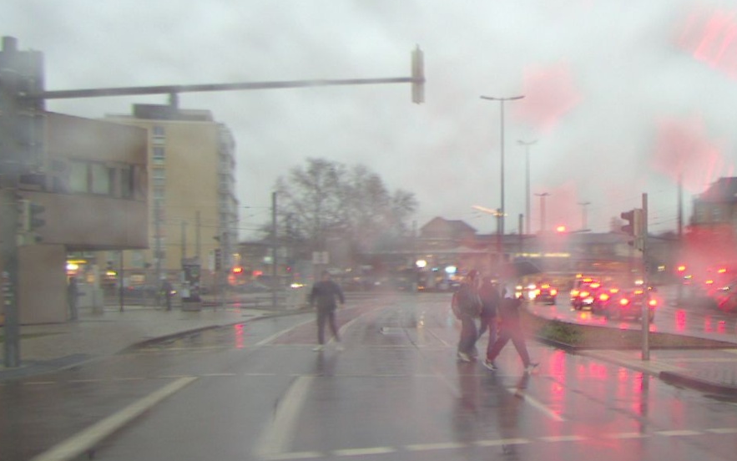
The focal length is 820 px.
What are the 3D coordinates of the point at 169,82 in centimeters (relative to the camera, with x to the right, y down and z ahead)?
(-388, -281, 1727)

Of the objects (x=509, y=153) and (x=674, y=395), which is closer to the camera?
(x=674, y=395)

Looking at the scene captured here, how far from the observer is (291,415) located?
927cm

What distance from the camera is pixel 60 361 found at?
55.5 feet

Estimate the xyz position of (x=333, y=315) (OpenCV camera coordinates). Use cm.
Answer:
(-76, 189, 1927)

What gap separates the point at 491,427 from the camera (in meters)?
14.8

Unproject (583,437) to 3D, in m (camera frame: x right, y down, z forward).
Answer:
(3.41, 3.13, 12.50)

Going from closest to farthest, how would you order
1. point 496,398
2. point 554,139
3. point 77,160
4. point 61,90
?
point 496,398 < point 61,90 < point 77,160 < point 554,139

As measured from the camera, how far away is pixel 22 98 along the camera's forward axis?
1758 cm

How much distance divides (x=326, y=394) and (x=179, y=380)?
7300 mm

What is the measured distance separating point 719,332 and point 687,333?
497mm

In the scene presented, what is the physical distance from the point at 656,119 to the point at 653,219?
1.51m

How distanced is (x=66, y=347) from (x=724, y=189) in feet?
47.7

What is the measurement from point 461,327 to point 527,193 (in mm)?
54941

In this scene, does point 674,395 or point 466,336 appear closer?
point 674,395

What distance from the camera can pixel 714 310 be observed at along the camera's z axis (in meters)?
12.3

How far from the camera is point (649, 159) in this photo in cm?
1272

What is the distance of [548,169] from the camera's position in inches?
2734

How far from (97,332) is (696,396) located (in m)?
16.6

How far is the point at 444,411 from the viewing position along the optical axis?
1668cm

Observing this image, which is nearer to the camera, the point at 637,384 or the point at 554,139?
the point at 637,384

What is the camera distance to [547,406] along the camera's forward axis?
68.5 m

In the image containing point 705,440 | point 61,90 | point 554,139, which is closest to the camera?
point 705,440
